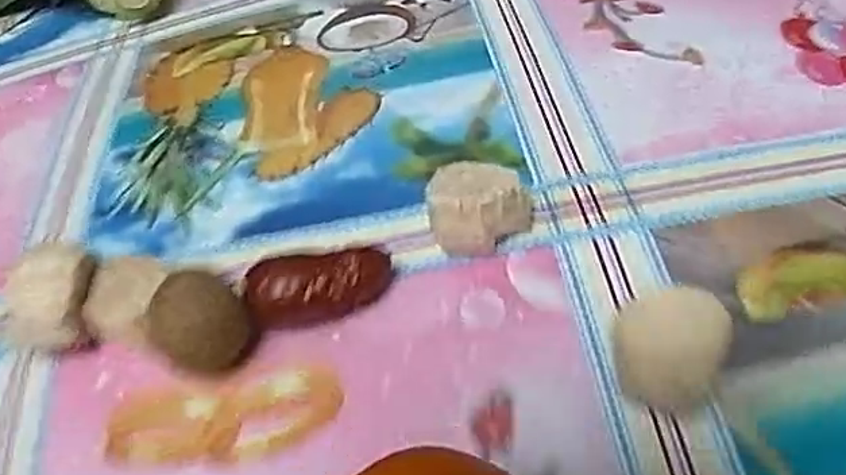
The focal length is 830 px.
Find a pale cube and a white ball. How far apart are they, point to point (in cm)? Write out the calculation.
Pale cube: pixel (475, 208), depth ≈ 17.3 cm
White ball: pixel (668, 350), depth ≈ 14.2 cm
Gap in the image plane ≈ 4.3 cm
Depth gap = 17.3 - 14.2 = 3.1 cm
Total distance = √(gap in the image plane² + depth gap²) = √(4.3² + 3.1²) = 5.3 cm
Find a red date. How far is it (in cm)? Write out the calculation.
Position in the image: (319, 286)
Edges: (245, 299), (394, 277)
Size in pixels = √((394 - 245)² + (299 - 277)²) = 151 px
Real size ≈ 3.1 cm
Distance = focal length · real size / size in pixels = 830 · 3.1 / 151 = 17.0 cm
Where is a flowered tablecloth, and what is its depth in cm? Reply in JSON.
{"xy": [768, 43], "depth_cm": 21.9}
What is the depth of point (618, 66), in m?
0.221
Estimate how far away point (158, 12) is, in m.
0.292
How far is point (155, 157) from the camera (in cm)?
22.6
